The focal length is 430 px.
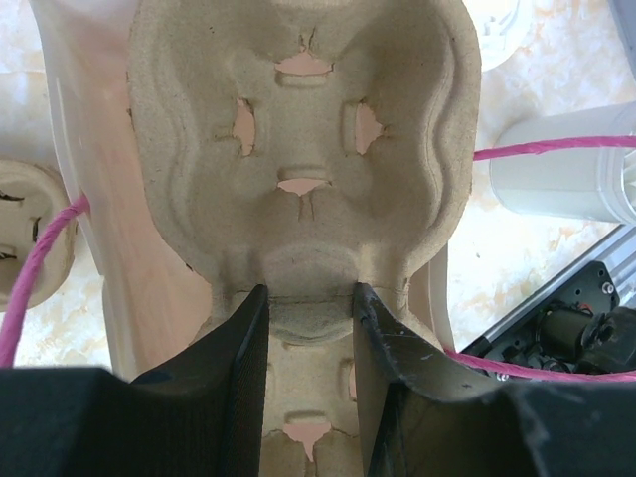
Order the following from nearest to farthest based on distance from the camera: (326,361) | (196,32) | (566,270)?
(196,32), (326,361), (566,270)

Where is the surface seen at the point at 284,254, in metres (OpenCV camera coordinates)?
(-0.011, 0.005, 0.140)

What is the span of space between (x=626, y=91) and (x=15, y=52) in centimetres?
63.5

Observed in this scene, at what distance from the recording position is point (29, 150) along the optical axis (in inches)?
13.61

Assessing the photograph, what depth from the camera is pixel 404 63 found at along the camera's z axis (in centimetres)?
13.1

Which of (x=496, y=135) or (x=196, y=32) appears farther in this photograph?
(x=496, y=135)

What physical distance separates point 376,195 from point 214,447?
10.6 centimetres

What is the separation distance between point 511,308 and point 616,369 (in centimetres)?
12.9

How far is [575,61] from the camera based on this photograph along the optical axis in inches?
19.10

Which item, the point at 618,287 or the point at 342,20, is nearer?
the point at 342,20

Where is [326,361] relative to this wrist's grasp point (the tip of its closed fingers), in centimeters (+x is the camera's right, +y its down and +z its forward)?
(0.5, 2.8, 1.8)

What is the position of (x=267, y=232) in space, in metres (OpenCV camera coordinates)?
(-0.017, -0.002, 0.144)

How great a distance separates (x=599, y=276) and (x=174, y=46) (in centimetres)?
57.1

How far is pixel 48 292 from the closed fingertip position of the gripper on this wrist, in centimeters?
24.0

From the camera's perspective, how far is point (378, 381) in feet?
0.259

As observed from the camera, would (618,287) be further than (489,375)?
Yes

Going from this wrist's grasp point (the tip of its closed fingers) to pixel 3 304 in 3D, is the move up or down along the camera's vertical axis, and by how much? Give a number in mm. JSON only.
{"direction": "down", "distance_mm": 26}

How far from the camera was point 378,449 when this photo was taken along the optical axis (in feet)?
0.266

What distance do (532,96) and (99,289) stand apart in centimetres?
48.6

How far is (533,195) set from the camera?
1.399ft

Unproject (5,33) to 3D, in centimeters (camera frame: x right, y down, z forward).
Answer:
(-24.6, -16.1, 33.1)

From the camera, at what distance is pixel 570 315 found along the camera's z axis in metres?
0.475

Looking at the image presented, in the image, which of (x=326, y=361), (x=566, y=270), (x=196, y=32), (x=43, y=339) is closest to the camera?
(x=196, y=32)

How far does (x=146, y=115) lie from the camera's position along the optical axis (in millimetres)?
114

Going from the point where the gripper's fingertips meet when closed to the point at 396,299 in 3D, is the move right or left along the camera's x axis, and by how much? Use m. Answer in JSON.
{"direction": "right", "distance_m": 0.028}

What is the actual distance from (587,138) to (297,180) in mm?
314

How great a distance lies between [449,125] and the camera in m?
0.123
